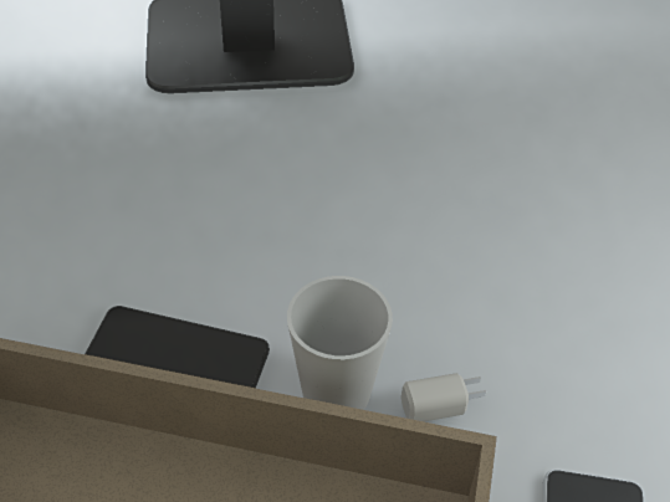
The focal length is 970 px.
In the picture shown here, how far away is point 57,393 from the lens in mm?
725

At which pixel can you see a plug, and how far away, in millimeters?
[438, 397], 732 millimeters

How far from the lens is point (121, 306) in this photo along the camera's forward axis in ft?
2.651

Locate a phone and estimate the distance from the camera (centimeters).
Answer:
(179, 347), 78.1 centimeters

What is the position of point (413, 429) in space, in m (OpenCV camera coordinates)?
(0.053, 0.121, 0.659)

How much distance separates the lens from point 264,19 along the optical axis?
1.011 m

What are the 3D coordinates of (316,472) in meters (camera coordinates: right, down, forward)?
(-0.014, 0.163, 0.716)

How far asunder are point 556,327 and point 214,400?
30.2 centimetres

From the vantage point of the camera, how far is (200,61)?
3.366ft

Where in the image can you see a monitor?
(246, 13)

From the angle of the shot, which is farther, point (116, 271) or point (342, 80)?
point (342, 80)

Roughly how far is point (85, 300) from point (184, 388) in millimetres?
185

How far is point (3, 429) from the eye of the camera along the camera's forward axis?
733mm

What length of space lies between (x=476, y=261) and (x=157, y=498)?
0.345m

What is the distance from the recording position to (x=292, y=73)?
1.015m

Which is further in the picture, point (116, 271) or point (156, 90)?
point (156, 90)

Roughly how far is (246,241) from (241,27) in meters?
0.269

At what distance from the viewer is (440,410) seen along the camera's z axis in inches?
28.97

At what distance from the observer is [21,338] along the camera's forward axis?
0.793 meters
